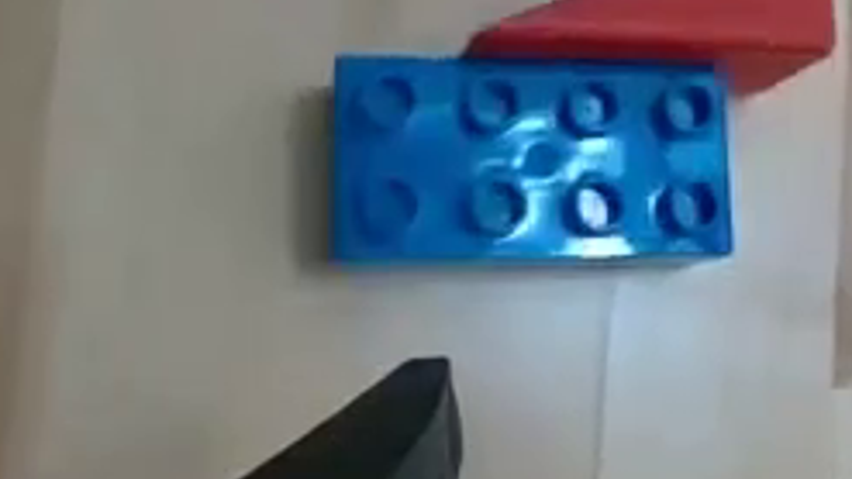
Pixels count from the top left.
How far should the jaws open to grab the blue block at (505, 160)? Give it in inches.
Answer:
1.2 inches.
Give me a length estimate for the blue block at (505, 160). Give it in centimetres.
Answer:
6.4 centimetres.
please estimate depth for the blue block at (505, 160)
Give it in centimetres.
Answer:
17.9 centimetres.
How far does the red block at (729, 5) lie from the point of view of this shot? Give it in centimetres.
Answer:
18.2 centimetres.
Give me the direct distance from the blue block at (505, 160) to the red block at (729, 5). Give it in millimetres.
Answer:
44 millimetres.
